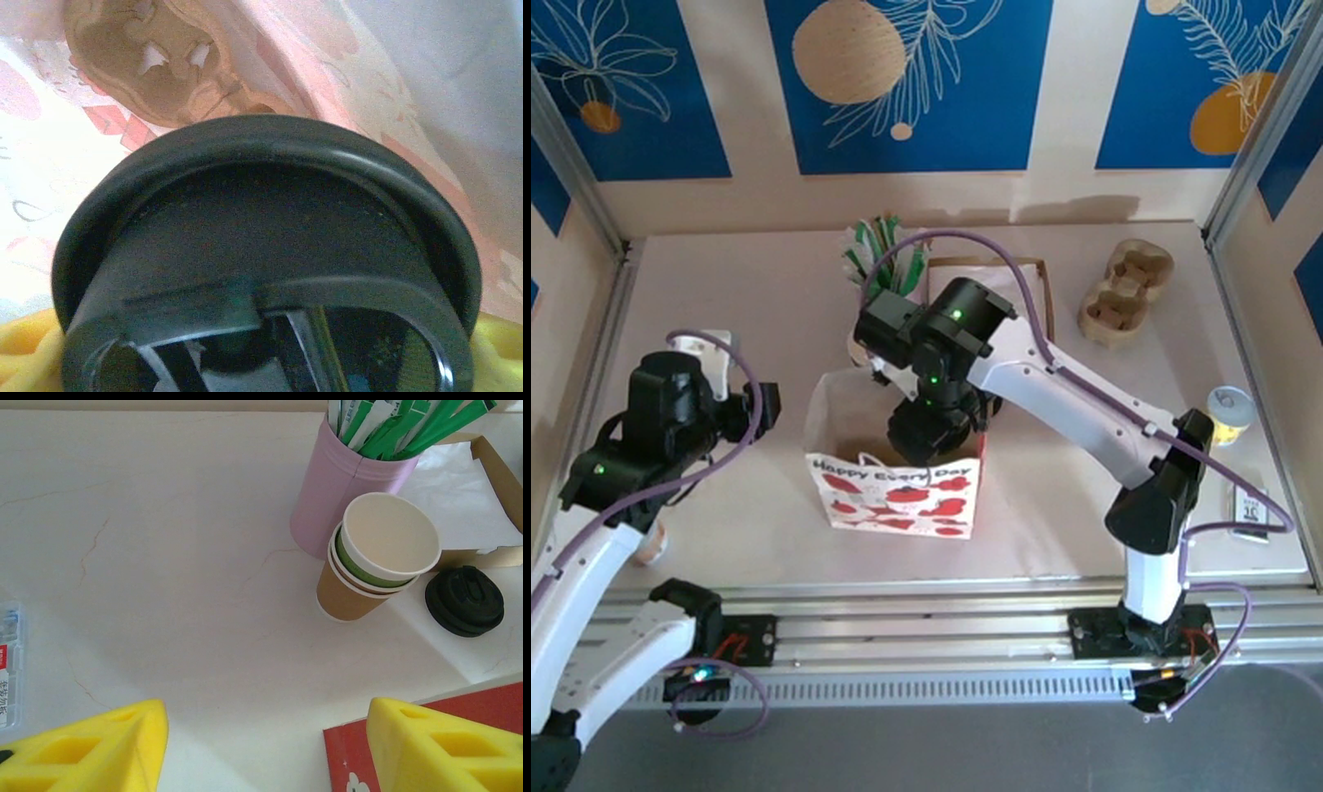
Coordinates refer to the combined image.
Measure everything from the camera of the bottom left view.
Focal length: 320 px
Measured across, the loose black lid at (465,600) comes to 87 mm.
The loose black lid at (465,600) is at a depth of 374 mm.
